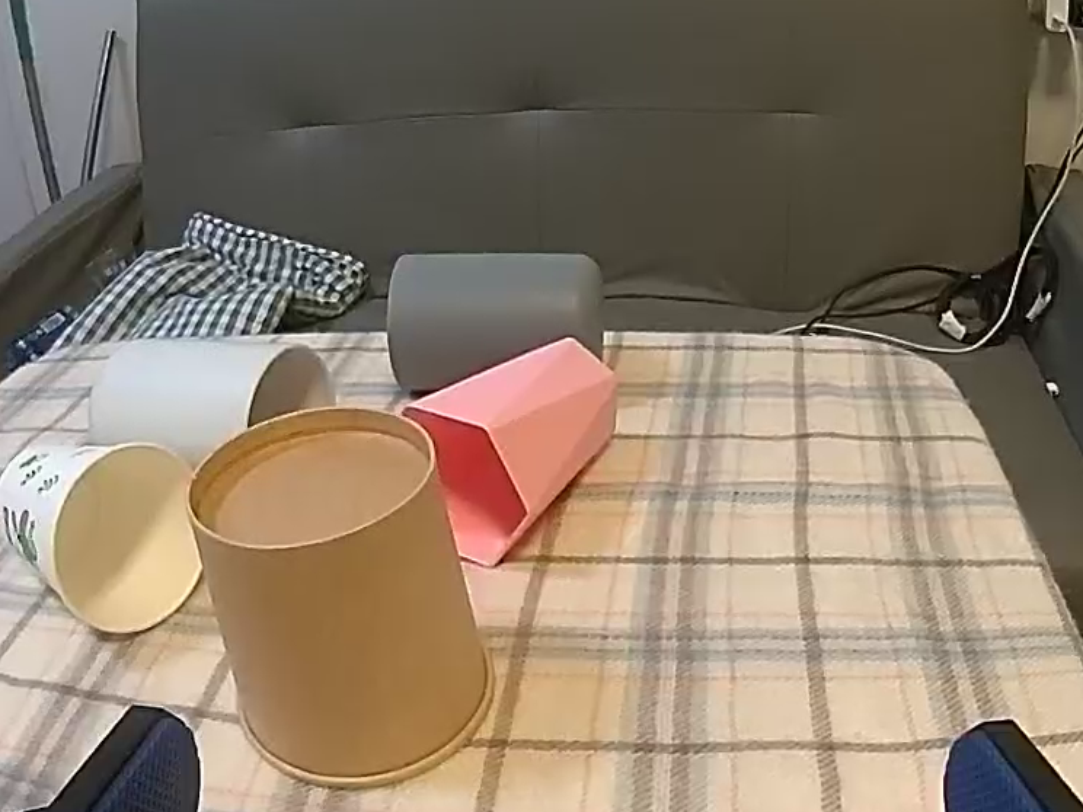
A hand reaching in from which edge of the photo is more likely to knock the plain white cup near <207, 393>, right or left?
left
Suppose the frame were flipped horizontally; would the grey cup near <494, 320> then be rightward of the floral white cup near <98, 534>?
no
Suppose the image is rotated 180 degrees. Which of the plain white cup near <207, 393> or the brown paper cup near <341, 597> would end up nearer the top edge?
the brown paper cup
Drawing a vertical divider line midway between the pink cup near <527, 444> and the plain white cup near <207, 393>, which side of it is the plain white cup near <207, 393> on, left or right?
left
